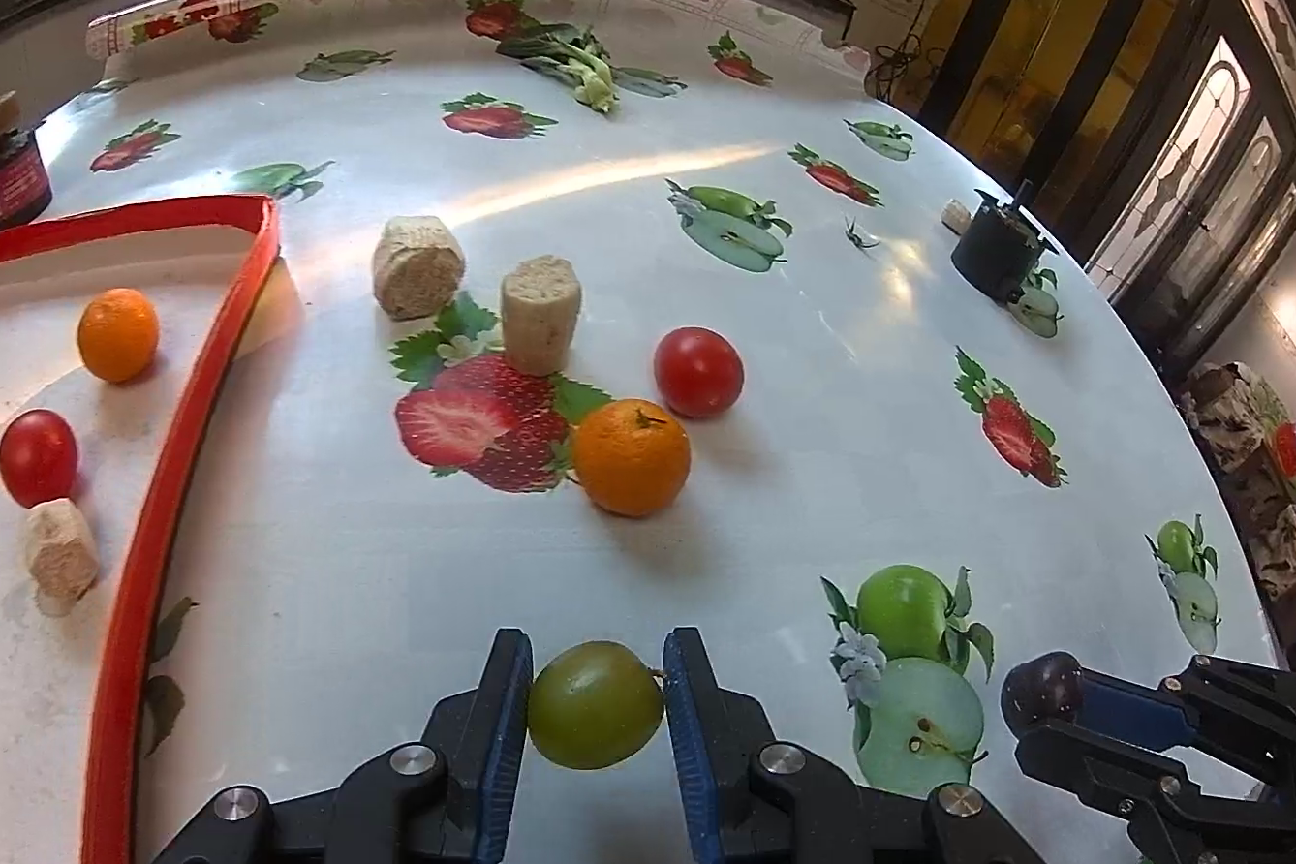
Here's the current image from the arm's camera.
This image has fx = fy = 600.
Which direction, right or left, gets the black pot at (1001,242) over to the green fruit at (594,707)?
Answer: left
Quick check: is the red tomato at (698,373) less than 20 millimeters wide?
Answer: no
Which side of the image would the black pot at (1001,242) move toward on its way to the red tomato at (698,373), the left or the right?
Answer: left
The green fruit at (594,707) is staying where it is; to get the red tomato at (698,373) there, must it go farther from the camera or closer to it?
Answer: closer
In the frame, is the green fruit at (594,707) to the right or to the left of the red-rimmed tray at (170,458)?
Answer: right
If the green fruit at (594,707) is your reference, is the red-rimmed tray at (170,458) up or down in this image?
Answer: up
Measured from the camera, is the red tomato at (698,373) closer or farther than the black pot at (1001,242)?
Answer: closer
